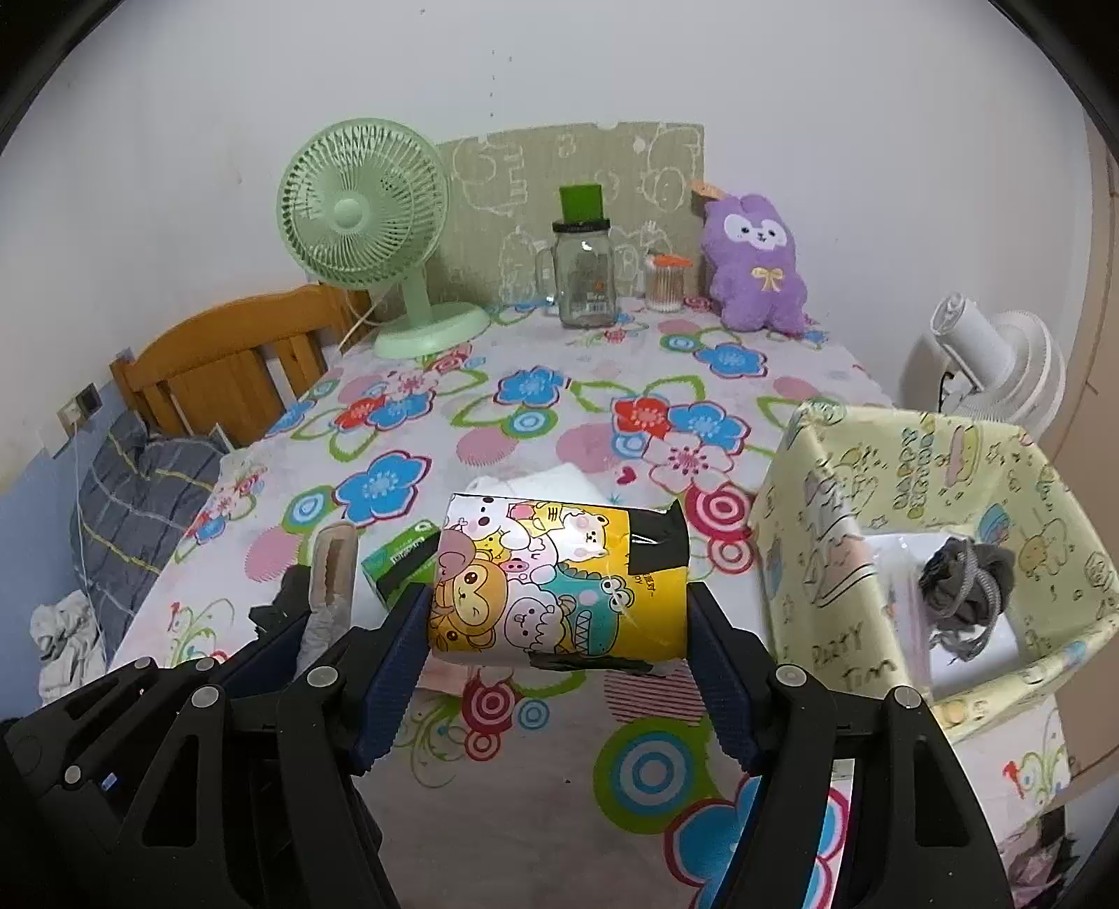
Quick one: depth of the cartoon-printed packet at pixel <545, 585> in cm? Digits only.
=> 10.9
So how long's the cartoon-printed packet at pixel <545, 585> in cm? Digits only.
=> 6.7
